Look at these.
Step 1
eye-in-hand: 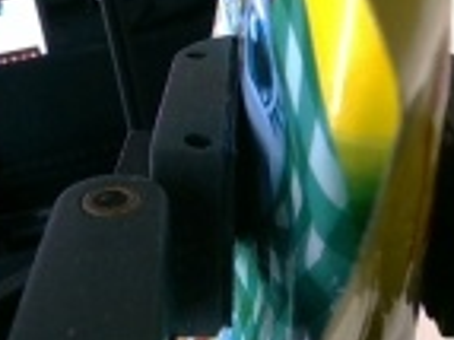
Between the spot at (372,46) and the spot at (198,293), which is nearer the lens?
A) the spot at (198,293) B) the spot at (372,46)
B

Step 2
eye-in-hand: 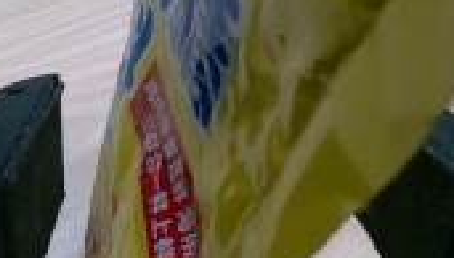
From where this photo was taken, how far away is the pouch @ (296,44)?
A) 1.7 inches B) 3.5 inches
A

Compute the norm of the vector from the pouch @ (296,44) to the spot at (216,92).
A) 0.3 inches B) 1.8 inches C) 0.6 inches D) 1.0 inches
D

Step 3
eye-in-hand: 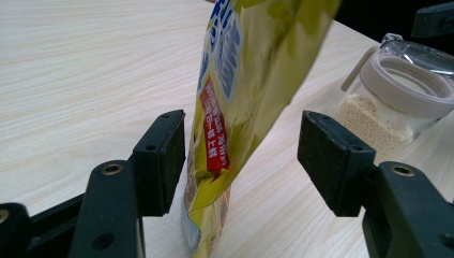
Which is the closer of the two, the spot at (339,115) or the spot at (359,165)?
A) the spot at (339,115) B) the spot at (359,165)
B

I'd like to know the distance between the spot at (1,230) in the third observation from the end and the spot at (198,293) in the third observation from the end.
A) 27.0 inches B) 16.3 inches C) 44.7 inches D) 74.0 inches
D

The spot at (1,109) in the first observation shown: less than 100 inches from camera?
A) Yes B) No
A

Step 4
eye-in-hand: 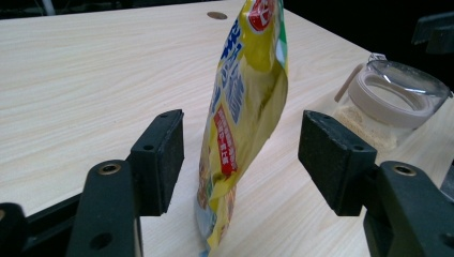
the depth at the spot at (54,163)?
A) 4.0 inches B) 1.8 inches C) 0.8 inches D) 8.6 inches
D

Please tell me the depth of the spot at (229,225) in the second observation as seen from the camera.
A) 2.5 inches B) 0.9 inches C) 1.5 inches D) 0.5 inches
A

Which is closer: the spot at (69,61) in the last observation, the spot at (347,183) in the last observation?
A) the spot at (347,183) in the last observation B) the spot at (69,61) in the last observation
A

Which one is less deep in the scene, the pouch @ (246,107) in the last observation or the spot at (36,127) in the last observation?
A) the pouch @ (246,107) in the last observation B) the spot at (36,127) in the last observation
A

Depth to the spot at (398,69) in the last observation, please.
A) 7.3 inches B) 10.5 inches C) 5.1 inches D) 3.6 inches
B

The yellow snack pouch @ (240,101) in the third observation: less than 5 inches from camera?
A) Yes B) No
A

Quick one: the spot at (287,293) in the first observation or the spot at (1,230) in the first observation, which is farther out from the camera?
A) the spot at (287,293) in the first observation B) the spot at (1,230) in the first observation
B

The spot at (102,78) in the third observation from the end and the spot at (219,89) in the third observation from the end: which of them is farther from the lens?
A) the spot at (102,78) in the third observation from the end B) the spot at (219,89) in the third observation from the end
A

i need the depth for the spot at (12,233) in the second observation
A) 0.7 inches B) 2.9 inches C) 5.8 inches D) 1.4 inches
B

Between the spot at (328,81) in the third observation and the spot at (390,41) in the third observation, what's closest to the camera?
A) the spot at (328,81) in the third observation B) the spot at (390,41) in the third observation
B

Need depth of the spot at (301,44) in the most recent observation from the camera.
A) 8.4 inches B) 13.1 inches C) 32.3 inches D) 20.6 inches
D

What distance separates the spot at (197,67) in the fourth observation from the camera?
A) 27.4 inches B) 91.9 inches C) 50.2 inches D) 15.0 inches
D

